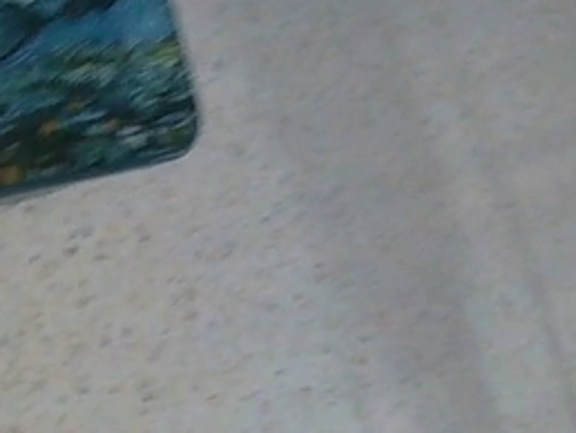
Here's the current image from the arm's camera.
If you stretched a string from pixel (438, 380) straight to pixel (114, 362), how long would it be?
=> About 19.8 cm apart.
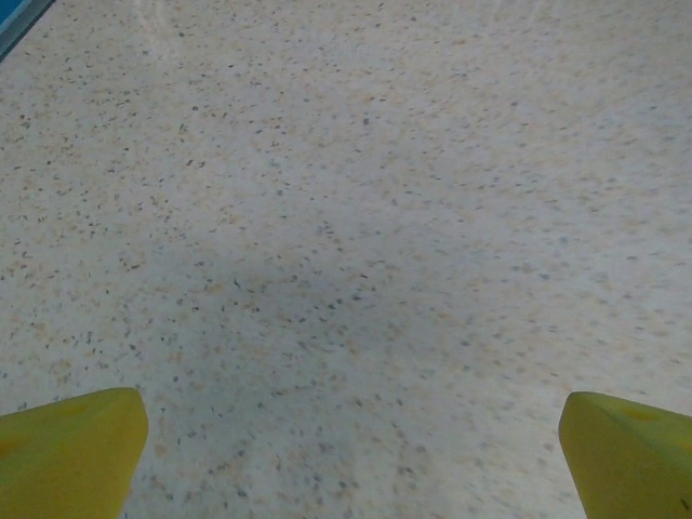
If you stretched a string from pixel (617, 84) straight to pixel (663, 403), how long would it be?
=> About 20.5 cm apart.
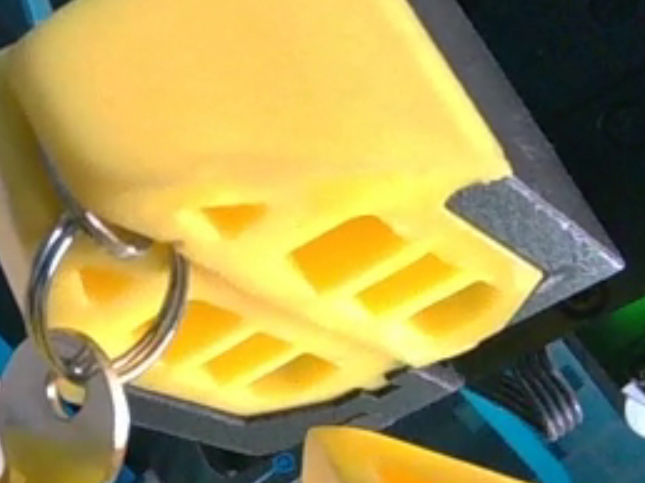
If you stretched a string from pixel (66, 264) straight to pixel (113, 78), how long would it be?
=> About 1.5 cm apart.
